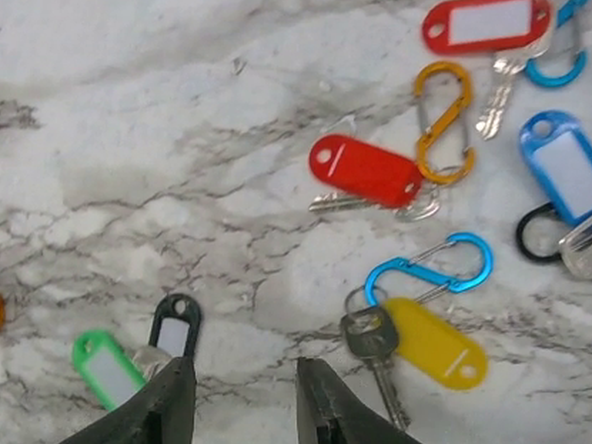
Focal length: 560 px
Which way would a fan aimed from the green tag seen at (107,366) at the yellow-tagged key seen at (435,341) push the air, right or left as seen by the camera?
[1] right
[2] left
1
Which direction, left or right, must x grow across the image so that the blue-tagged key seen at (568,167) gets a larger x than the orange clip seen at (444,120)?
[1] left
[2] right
2
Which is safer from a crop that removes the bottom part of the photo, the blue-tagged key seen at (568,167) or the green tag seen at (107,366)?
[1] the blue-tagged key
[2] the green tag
1
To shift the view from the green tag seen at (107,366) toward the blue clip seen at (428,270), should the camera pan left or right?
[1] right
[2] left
1
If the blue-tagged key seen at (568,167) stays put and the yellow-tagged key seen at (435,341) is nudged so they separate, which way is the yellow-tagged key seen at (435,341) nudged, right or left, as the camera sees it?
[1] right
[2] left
2
